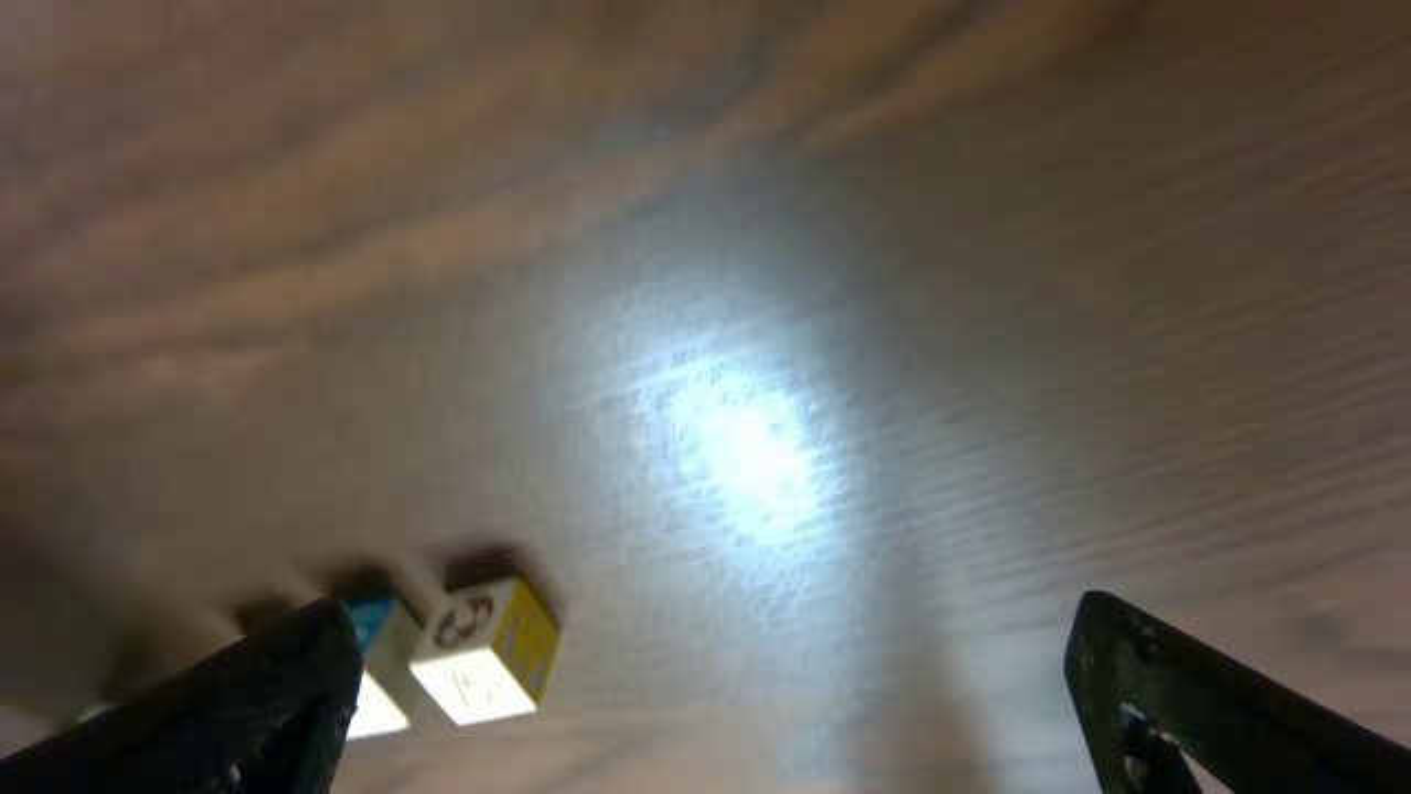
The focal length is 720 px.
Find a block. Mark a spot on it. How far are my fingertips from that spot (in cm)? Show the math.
Where the fingertips would meet: pixel (697, 657), depth ≈ 9.5 cm
Block: pixel (481, 660), depth ≈ 21.2 cm
Ahead = object depth - fingertip depth = 21.2 - 9.5 = 11.7 cm
Right of the fingertips ≈ -6.4 cm
Down from the fingertips ≈ 4.4 cm
Distance = √(ahead² + right² + down²) = √(11.7² + (-6.4)² + 4.4²) = 14.0 cm
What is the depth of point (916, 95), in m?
0.152
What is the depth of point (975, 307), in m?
0.174
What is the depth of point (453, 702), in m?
0.223
